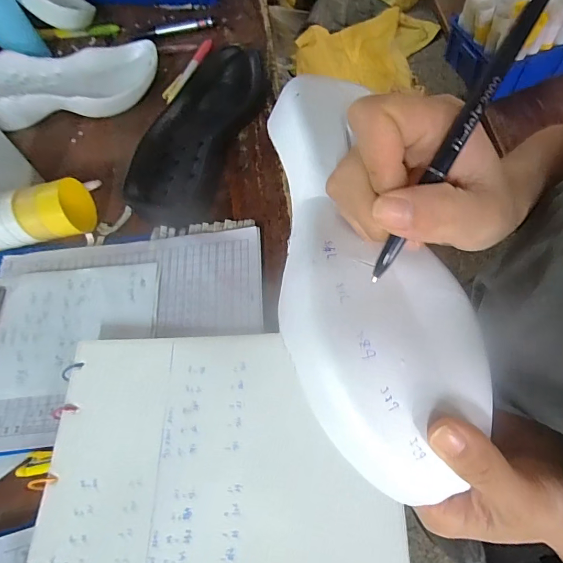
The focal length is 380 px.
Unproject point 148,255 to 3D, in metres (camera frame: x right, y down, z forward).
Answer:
(-0.144, -0.031, 0.453)

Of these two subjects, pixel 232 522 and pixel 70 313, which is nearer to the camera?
pixel 232 522

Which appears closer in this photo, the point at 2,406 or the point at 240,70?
the point at 2,406

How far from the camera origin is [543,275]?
203 millimetres

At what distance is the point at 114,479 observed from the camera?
1.121 ft

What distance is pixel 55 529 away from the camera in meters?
0.33

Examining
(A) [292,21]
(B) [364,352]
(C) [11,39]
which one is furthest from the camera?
(A) [292,21]

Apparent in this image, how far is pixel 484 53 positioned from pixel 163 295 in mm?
1497

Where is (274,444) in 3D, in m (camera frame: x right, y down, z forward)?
(-0.002, 0.142, 0.338)

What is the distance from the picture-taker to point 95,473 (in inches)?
13.57

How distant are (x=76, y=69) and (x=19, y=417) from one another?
1.522ft

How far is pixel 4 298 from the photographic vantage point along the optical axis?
45.3 cm

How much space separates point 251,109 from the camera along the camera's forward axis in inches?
20.63

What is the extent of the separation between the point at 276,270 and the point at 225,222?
0.09m

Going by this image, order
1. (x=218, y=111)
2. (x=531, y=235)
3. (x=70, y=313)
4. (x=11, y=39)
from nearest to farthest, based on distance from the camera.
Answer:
(x=531, y=235), (x=70, y=313), (x=218, y=111), (x=11, y=39)

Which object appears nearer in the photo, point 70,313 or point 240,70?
point 70,313

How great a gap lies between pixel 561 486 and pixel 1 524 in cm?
41.7

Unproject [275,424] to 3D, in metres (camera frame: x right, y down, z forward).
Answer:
(-0.001, 0.127, 0.346)

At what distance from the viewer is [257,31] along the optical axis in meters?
0.58

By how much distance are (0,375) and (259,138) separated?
383 millimetres

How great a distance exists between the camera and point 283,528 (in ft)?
1.01

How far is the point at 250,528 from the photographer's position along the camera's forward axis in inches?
12.27

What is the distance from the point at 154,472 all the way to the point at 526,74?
5.442ft
